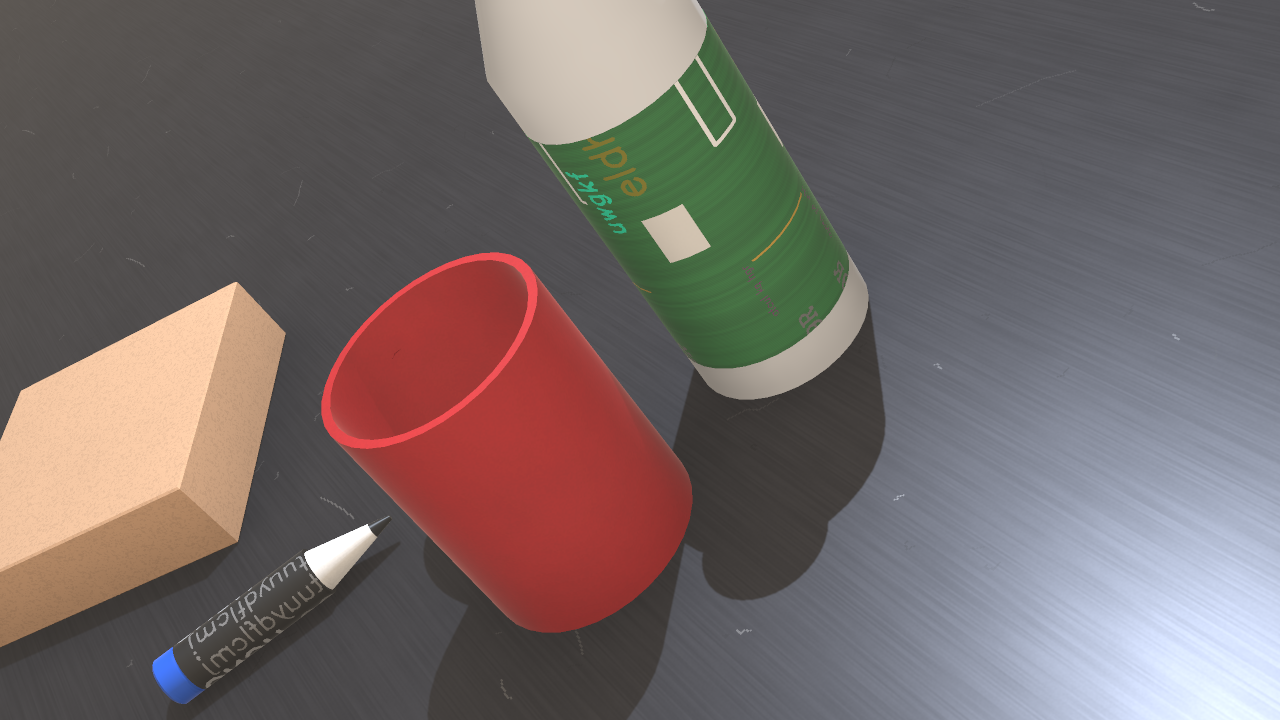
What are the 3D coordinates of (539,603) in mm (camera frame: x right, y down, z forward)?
(-29, 70, 448)

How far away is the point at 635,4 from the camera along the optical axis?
403 mm

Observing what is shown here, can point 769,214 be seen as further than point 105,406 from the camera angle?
No

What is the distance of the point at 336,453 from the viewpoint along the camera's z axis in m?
0.585

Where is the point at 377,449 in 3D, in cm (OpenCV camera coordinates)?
(-6.9, 2.4, 40.8)

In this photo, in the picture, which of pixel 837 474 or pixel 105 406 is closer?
pixel 837 474

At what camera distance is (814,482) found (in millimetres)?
445

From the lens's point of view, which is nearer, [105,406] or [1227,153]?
[1227,153]

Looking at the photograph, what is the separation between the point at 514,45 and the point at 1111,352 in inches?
7.12

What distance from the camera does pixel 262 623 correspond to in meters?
0.515

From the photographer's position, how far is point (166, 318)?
65.9 centimetres

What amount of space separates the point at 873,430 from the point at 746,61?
23.0 centimetres

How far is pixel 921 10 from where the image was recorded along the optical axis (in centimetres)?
58.6

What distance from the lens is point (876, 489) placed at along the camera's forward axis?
431 mm

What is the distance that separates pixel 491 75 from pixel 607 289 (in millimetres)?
156

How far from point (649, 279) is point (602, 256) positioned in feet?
0.423

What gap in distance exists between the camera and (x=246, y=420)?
615mm
